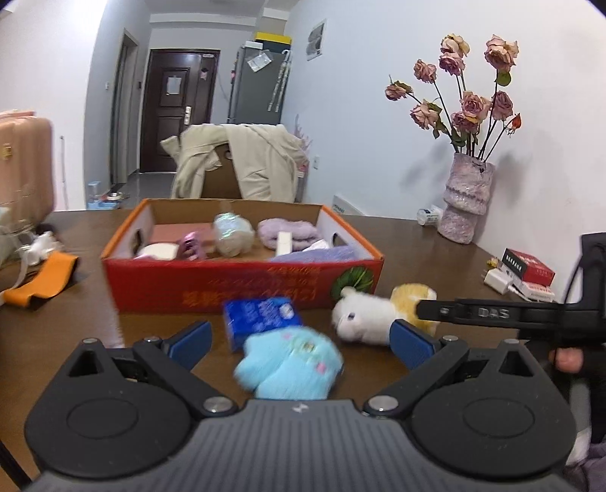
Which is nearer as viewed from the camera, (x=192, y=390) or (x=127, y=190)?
(x=192, y=390)

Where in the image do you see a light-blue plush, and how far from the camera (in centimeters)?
(289, 363), 21.5 centimeters

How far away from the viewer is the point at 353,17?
1.28 m

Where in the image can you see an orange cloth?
(41, 280)

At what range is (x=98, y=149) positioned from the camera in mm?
2294

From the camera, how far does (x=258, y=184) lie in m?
1.10

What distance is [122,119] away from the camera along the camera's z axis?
3.00 meters

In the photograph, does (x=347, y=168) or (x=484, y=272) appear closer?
(x=484, y=272)

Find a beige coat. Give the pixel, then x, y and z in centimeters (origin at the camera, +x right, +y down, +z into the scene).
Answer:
(266,162), at (-14.1, -36.3, 109.9)

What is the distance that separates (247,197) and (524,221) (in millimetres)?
971

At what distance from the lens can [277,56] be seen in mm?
2438

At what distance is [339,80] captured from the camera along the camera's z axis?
60.02 inches

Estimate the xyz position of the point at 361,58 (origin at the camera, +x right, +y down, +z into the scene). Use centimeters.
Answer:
(32.6, -106.7, 126.7)

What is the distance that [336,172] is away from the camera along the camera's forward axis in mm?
1626

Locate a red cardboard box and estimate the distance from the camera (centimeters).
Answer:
[242,287], 29.4 centimeters

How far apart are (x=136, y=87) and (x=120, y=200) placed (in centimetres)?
210.2

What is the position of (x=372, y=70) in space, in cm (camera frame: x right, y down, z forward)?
(35.6, -92.2, 118.6)

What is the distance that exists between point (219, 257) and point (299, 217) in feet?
0.58

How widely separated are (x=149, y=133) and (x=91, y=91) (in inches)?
83.99

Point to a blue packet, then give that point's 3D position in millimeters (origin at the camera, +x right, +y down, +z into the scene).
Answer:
(261, 318), at (-40, 65, 275)

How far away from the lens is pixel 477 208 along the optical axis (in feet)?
2.09
